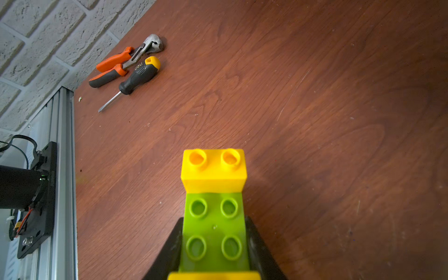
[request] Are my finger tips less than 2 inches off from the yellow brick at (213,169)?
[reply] Yes.
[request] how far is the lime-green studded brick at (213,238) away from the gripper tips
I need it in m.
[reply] Around 0.020 meters.
